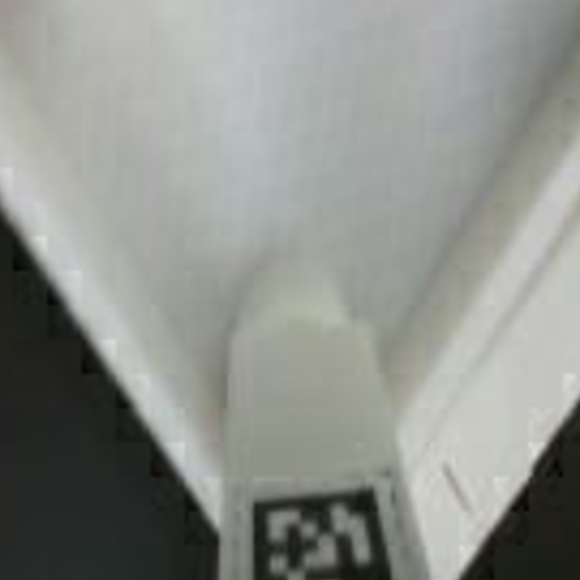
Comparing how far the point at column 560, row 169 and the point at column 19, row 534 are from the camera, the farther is the point at column 19, row 534.
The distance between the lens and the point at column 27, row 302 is 181 millimetres.
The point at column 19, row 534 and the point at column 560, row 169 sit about 153 millimetres from each other.
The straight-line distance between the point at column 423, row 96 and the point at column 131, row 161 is 77 millimetres.
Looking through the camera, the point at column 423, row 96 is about 180 millimetres away.
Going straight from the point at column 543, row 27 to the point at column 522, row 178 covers 25 millimetres.
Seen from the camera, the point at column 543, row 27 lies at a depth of 179 millimetres.
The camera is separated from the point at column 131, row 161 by 176 millimetres.
